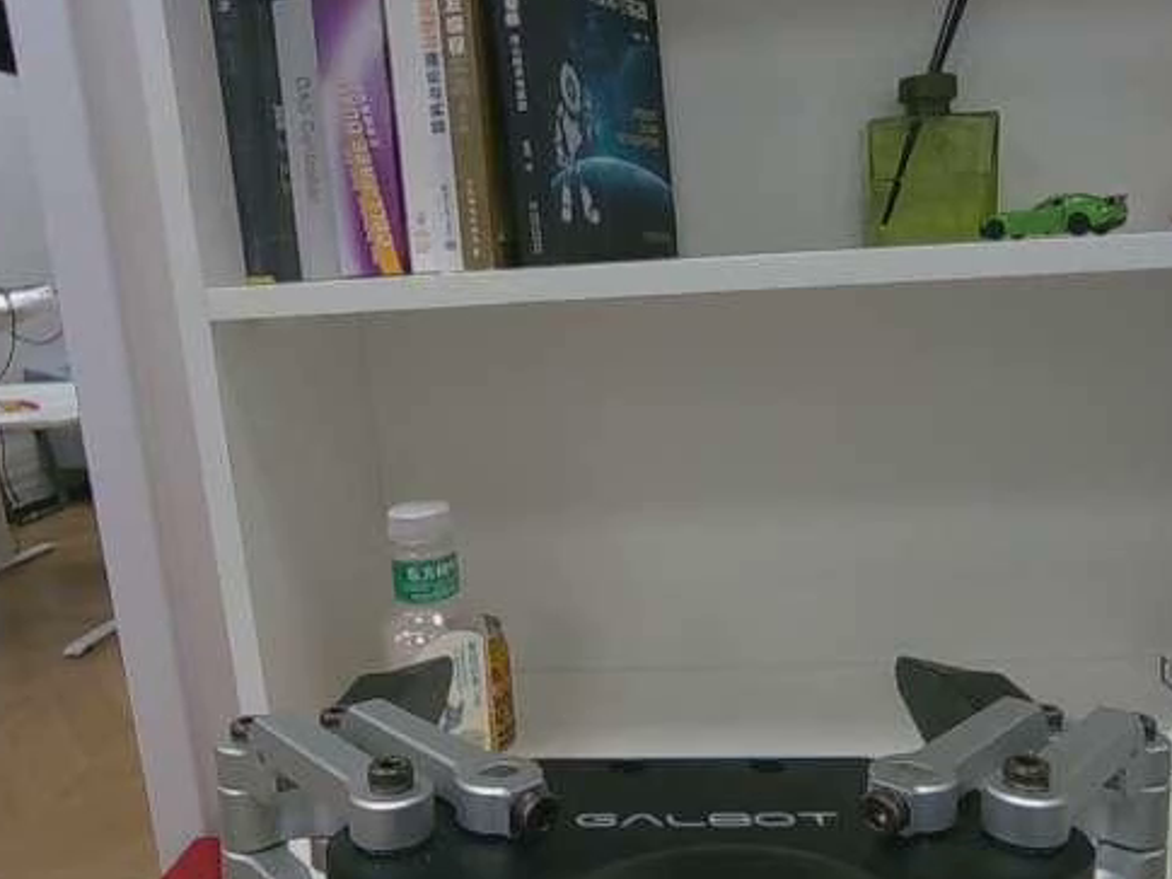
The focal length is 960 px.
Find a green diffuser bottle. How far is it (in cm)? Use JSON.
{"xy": [931, 167], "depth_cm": 64.2}
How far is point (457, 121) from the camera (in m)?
0.514
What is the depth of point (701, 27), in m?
0.663
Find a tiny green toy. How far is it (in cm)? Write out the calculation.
Location: (1057, 218)
Edge pixels: (986, 220), (1128, 211)
Apparent size = √((1128 − 986)² + (220 − 211)²) = 142 px
Physical size ≈ 7.3 cm
Depth = focal length × physical size ÷ apparent size = 960 × 7.3 ÷ 142 = 49.4 cm
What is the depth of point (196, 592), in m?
0.796
